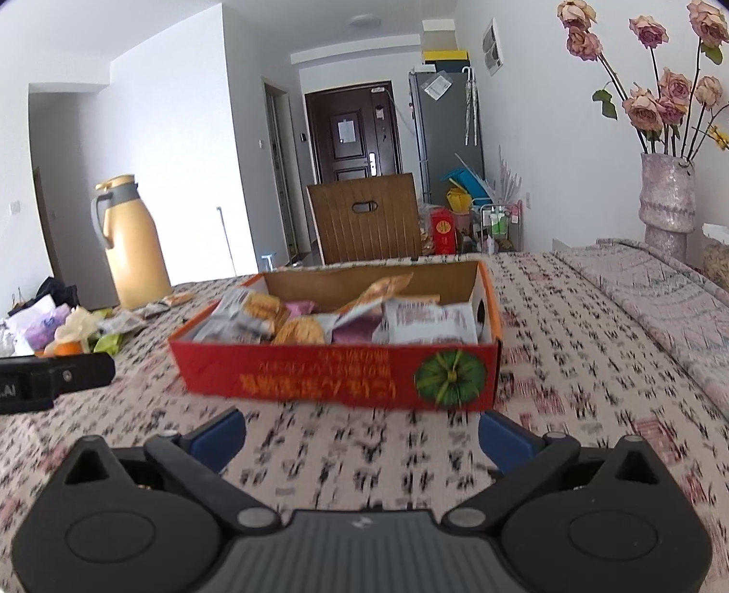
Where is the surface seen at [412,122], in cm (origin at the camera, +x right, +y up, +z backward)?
(61.2, 225.5, -423.2)

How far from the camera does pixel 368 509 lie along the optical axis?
0.204 meters

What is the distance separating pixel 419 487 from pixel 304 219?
13.207ft

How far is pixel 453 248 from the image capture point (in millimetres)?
1939

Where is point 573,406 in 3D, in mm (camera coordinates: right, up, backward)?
(181, -91, -262)

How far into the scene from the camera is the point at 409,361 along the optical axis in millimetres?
272

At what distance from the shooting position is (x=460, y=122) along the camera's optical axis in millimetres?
2706

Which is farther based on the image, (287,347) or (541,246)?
(541,246)

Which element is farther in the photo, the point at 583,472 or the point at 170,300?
the point at 170,300

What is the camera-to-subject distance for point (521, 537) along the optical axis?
44 mm

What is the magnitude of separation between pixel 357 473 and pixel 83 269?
13.944 ft

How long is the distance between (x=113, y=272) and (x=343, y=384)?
68.1cm

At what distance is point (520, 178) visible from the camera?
6.133 ft

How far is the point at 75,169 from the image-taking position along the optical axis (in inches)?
105.05

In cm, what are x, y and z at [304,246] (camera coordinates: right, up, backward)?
(-69.0, 58.2, -406.0)

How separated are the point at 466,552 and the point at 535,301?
493mm

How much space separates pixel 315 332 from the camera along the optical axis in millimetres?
327

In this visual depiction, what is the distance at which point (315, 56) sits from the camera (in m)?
3.792

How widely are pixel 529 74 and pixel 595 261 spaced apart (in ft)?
4.339

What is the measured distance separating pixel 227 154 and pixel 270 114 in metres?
1.165

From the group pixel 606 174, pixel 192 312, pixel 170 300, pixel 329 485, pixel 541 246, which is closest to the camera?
pixel 329 485

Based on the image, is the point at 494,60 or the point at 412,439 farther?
the point at 494,60

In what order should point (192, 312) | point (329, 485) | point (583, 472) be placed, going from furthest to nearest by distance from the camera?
point (192, 312), point (329, 485), point (583, 472)
